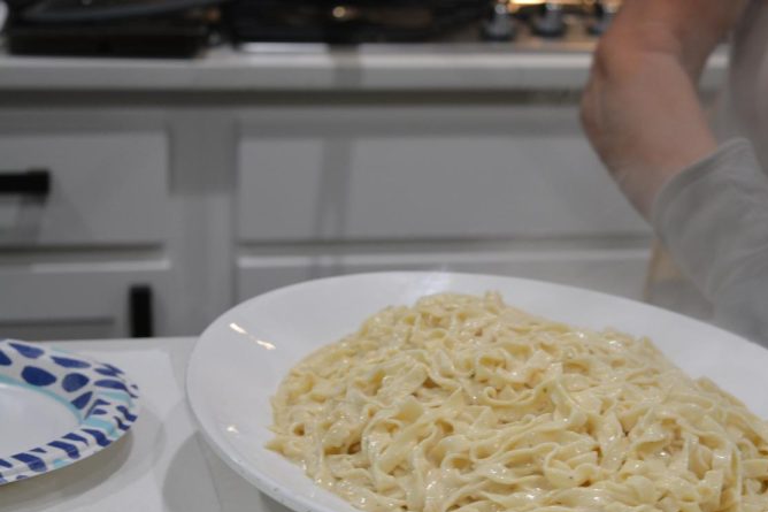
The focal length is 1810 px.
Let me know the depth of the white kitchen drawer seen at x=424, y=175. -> 6.9 ft.
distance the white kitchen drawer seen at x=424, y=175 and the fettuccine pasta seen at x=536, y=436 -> 3.6 ft.
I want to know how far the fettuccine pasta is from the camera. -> 3.4 ft.
